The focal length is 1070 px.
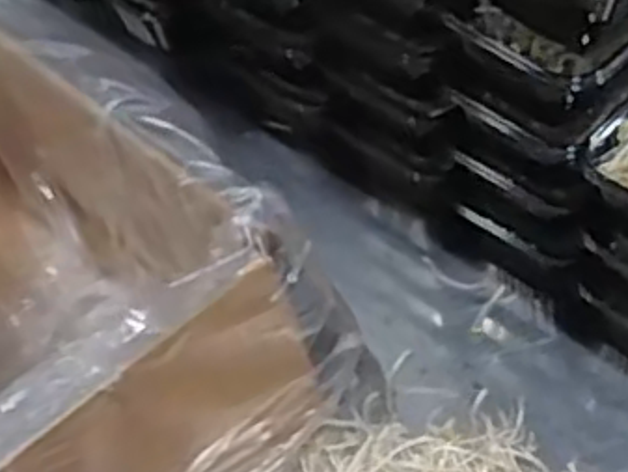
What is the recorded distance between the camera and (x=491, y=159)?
2.475ft

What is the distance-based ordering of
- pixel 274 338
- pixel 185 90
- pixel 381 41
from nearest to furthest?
pixel 274 338, pixel 381 41, pixel 185 90

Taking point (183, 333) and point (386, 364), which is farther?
point (386, 364)

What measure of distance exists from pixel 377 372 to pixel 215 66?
340 millimetres

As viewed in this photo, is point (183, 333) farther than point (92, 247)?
No

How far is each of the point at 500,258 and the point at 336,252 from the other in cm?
13.3

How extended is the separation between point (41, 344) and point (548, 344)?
370mm

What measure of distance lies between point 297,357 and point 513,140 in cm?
20.7

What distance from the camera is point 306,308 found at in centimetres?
68.0

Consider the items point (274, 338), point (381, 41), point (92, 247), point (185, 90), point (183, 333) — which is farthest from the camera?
point (185, 90)

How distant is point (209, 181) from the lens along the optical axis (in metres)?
0.66

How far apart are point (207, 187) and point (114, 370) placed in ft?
0.41

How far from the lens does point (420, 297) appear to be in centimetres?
84.7

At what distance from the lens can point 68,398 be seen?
59.0cm

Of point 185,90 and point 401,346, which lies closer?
point 401,346

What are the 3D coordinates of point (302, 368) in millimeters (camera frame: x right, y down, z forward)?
(-6, 88, 718)

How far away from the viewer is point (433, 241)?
881 mm

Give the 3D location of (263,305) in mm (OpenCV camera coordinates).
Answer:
(-28, 41, 649)

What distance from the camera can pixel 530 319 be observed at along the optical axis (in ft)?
2.69

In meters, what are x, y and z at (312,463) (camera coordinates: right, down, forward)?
(-0.001, 0.159, 0.755)

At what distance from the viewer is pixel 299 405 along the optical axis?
0.75 meters

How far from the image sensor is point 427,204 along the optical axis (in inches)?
35.73

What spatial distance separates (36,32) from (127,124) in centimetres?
14.2
